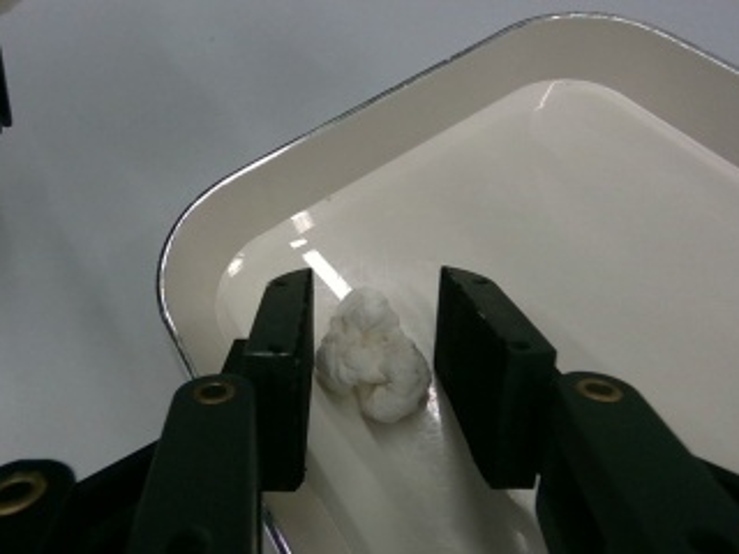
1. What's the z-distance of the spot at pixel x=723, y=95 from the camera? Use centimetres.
Its depth is about 13.4 cm.
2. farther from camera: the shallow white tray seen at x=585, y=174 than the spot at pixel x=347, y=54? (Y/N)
N
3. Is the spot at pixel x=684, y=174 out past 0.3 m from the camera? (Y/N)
N
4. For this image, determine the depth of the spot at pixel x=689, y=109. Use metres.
The spot at pixel x=689, y=109 sits about 0.141 m away.
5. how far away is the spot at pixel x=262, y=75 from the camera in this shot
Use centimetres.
The camera is 17.4 cm from the spot at pixel x=262, y=75.
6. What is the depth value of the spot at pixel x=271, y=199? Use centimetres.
I'd say 13.1 cm.
